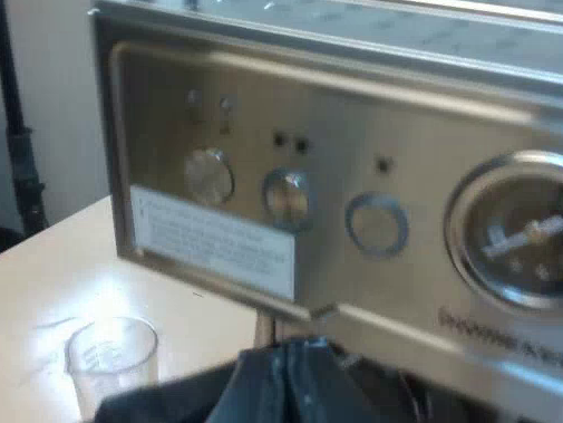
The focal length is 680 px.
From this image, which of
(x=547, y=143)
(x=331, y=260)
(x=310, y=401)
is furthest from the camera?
(x=331, y=260)

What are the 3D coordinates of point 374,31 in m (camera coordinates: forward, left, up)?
(0.197, -0.026, 0.051)

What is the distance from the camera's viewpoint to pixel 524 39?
19.1 cm

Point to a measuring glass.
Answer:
[112, 362]

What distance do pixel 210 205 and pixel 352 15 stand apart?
0.077m

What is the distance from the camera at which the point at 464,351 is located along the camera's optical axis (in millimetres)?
201

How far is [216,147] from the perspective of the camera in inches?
8.74

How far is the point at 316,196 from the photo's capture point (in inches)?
8.23

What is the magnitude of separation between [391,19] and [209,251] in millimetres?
99

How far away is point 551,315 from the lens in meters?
0.183

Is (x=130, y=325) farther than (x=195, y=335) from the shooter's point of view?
No

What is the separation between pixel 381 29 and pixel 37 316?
1.582 ft

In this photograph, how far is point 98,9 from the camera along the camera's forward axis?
0.226 meters

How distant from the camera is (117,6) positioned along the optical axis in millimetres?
222

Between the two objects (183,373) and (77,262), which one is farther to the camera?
(77,262)

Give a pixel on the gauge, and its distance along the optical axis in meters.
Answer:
(535, 233), 0.179 meters

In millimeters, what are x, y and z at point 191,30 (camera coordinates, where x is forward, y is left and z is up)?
(211, 28, 55)

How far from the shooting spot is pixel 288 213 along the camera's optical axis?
0.217 meters

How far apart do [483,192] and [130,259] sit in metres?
0.142
